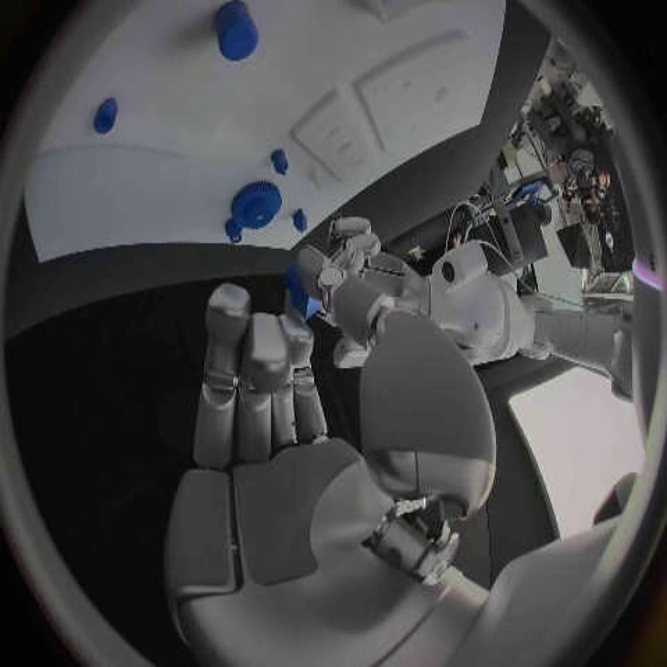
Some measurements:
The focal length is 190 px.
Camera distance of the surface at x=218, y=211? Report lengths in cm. 17.6 cm.
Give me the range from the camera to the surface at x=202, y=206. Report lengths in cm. 15.3 cm.
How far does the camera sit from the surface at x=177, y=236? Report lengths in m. 0.166 m.
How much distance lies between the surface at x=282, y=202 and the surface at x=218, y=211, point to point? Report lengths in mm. 84 mm.
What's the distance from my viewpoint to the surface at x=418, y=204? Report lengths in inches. 16.2 in.
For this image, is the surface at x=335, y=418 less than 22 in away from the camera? No.
